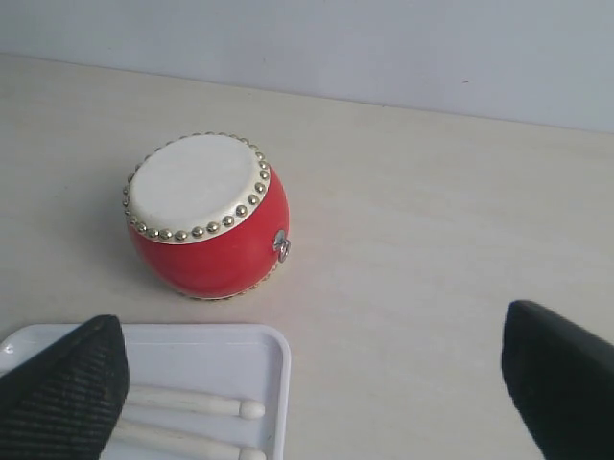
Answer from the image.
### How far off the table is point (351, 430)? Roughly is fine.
0 mm.

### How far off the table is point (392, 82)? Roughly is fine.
32 mm.

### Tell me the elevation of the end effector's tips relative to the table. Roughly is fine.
258 mm.

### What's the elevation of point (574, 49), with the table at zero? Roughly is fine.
95 mm.

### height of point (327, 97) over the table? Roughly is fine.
0 mm.

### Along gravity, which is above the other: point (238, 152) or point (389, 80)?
Point (238, 152).

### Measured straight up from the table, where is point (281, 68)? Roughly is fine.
35 mm.

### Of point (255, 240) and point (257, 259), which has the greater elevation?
Point (255, 240).

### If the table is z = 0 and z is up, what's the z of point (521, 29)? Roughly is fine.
110 mm.

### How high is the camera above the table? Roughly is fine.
370 mm.

